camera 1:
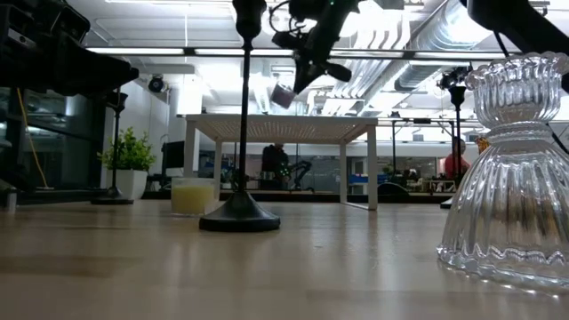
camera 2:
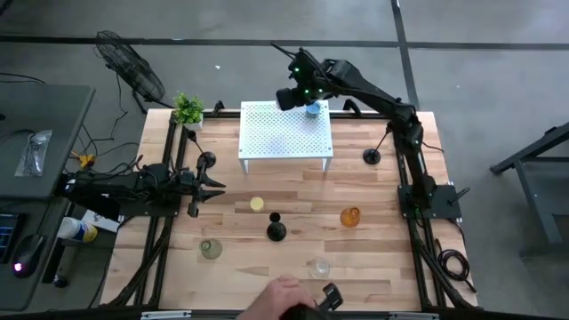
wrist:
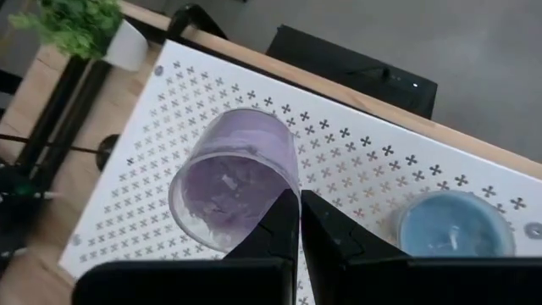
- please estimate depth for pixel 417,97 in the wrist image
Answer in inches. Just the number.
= 27.3
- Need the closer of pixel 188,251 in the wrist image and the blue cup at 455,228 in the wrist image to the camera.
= blue cup at 455,228 in the wrist image
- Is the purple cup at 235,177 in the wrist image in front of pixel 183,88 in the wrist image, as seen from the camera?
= Yes.
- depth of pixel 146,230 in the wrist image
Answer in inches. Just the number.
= 9.1
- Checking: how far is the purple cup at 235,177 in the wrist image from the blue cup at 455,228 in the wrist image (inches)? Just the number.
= 4.6
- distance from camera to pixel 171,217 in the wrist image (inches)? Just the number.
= 8.9
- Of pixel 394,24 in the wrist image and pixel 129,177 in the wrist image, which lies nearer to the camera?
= pixel 129,177 in the wrist image
